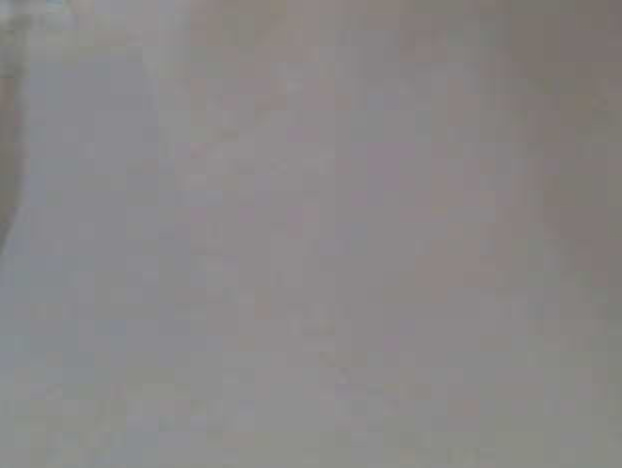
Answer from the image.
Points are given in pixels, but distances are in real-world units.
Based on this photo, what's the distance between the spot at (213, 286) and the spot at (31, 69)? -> 12.2 centimeters.
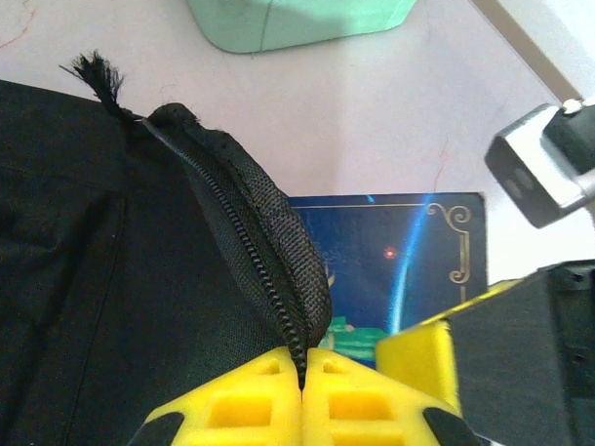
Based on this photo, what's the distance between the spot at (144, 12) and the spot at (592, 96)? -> 58.2 centimeters.
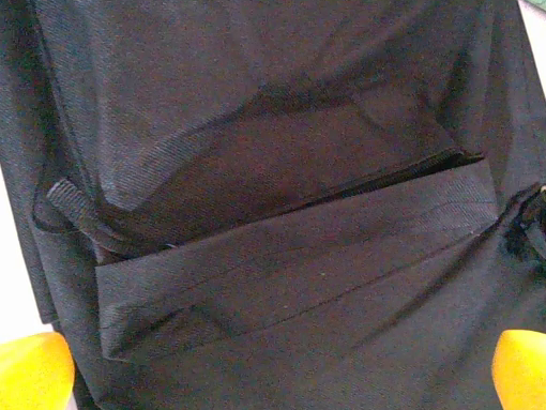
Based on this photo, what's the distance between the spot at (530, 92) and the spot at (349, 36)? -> 14.8 centimeters.
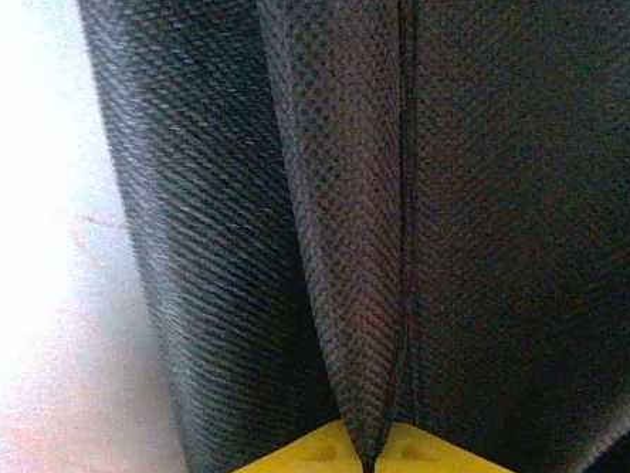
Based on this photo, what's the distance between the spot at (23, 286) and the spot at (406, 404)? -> 7.0 centimeters.
